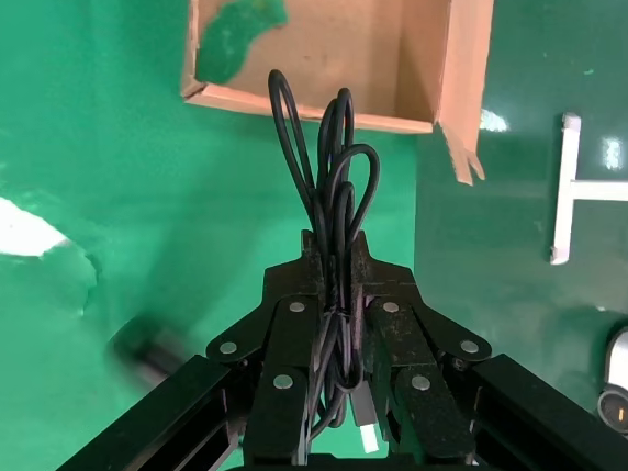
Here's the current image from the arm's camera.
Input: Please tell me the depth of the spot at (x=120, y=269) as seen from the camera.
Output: About 29.9 cm.
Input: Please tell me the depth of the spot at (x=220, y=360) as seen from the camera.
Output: About 9.7 cm.
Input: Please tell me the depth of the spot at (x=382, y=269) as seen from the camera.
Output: About 13.3 cm.
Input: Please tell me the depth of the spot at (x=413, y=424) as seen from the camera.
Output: About 8.0 cm.
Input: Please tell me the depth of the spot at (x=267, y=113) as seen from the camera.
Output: About 32.8 cm.
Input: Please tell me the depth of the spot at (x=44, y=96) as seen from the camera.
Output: About 27.0 cm.
